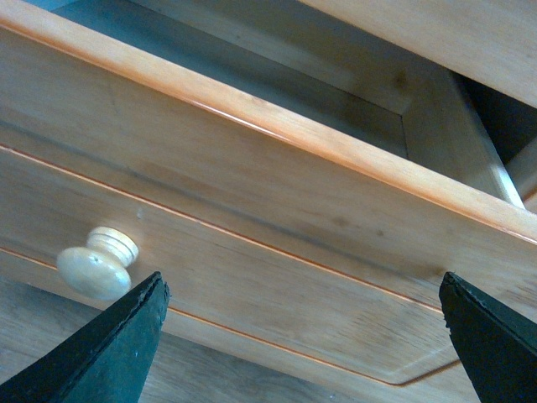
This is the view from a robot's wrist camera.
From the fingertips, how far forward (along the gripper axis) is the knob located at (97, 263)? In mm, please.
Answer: 10mm
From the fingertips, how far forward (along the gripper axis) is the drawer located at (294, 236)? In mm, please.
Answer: 5mm
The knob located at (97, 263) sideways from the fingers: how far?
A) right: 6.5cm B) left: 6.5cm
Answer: B
